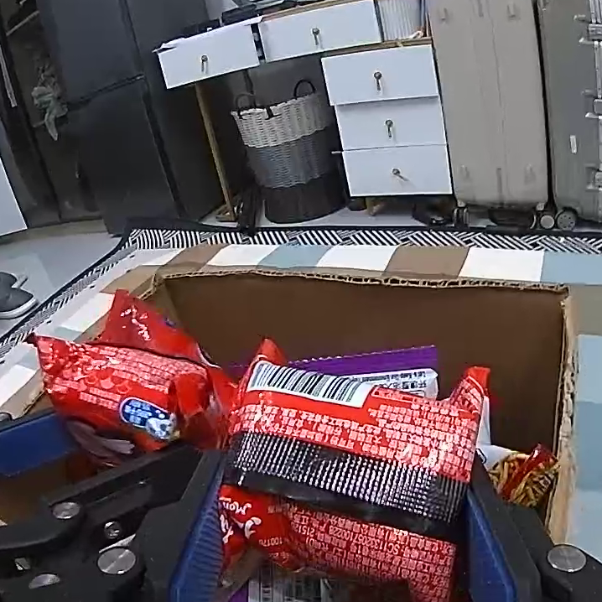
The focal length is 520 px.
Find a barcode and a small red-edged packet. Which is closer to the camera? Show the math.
Barcode: pixel (324, 387), depth ≈ 11.2 cm
Small red-edged packet: pixel (142, 380), depth ≈ 15.4 cm
Compare the depths: 11.2 < 15.4
Closer to the camera: barcode
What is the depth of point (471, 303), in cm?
18.9
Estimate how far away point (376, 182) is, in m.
1.627
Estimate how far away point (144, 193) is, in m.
2.032
